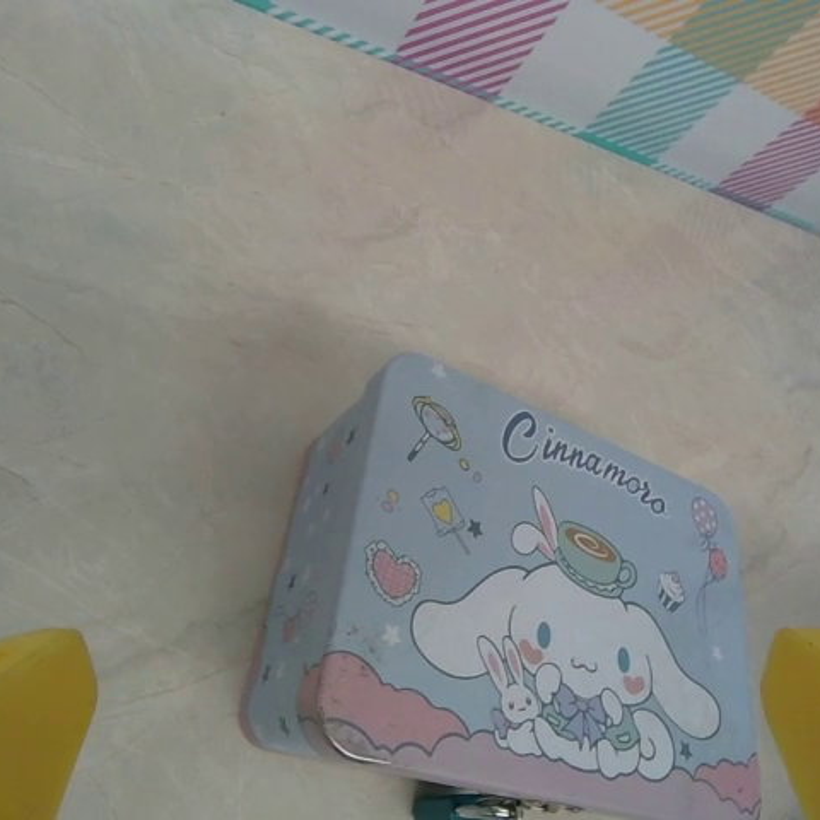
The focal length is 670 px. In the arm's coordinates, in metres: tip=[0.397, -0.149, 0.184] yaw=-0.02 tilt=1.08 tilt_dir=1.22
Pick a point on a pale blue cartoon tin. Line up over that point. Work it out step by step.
Pale blue cartoon tin: pixel (506, 610)
Spot straight below the gripper: (159, 746)
Offset right in the image ≈ 0.082 m
Offset up in the image ≈ 0.037 m
Image right, in the arm's axes = (cos(yaw), sin(yaw)) = (cos(-0.02), sin(-0.02)) = (1.000, -0.020)
Image up, in the arm's axes = (-sin(yaw), cos(yaw)) = (0.020, 1.000)
Move = offset right × image right + offset up × image up = 0.082 × (1.000, -0.020) + 0.037 × (0.020, 1.000) = (0.083, 0.035) m
Goal = tip + move = (0.397, -0.149) + (0.083, 0.035) = (0.480, -0.114) m
Length of the move = √(0.083² + 0.035²) = 0.090 m
Lined up before the move (within 0.02 m)? 0.090 ≥ 0.02, so no
